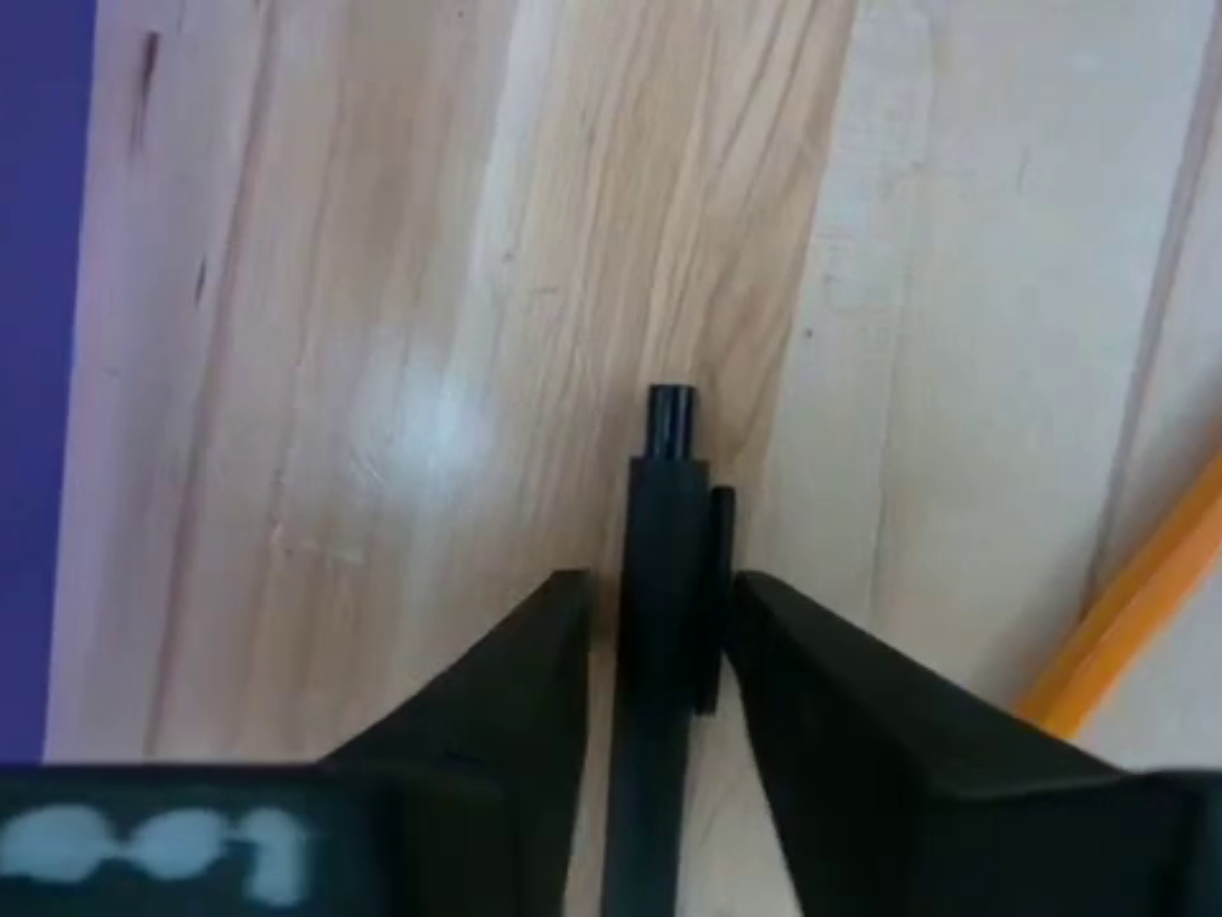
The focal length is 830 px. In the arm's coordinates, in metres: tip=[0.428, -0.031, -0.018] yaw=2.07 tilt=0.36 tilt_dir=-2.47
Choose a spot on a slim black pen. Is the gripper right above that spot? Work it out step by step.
Slim black pen: pixel (665, 551)
Going straight down, the gripper lands at: (672, 609)
Error right in the image ≈ -0.001 m
Error up in the image ≈ 0.010 m
Image right, in the arm's axes = (cos(yaw), sin(yaw)) = (cos(2.07), sin(2.07)) = (-0.479, 0.878)
Image up, in the arm's axes = (-sin(yaw), cos(yaw)) = (-0.878, -0.479)
Move = error right × image right + error up × image up = -0.001 × (-0.479, 0.878) + 0.010 × (-0.878, -0.479) = (-0.008, -0.006) m
Target = tip + move = (0.428, -0.031) + (-0.008, -0.006) = (0.420, -0.037) m
Distance to move = √((-0.008)² + (-0.006)²) = 0.010 m
Lined up (within 0.02 m)? 0.010 < 0.02, so yes
